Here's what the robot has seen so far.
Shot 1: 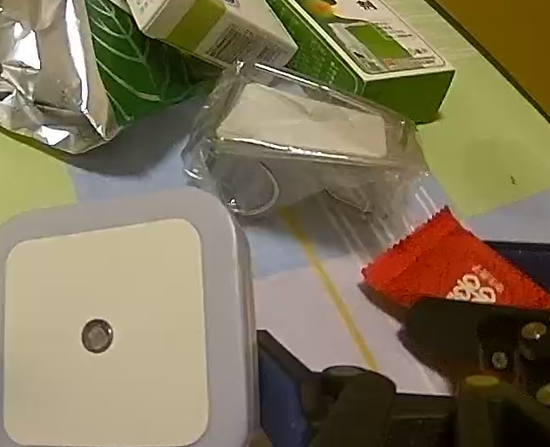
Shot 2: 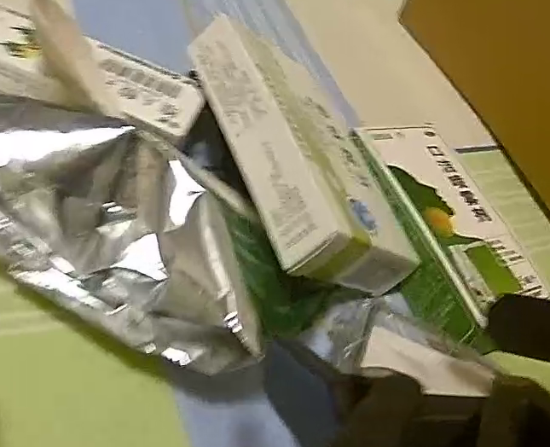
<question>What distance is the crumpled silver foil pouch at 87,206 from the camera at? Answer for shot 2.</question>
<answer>~21.3 cm</answer>
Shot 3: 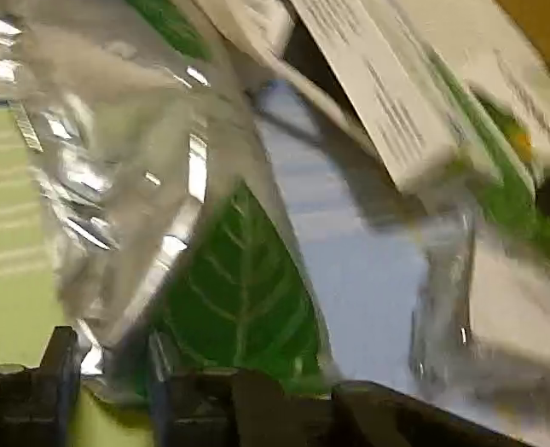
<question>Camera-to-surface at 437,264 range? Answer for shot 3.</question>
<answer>~24.9 cm</answer>
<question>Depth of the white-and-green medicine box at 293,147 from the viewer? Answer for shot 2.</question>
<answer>~23.9 cm</answer>
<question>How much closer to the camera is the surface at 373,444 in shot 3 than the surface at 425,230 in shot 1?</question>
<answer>13.5 cm</answer>
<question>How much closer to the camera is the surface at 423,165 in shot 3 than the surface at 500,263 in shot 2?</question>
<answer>5.0 cm</answer>
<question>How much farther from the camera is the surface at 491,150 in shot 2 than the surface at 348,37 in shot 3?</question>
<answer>14.1 cm</answer>
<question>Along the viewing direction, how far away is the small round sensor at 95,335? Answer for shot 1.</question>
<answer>~12.6 cm</answer>
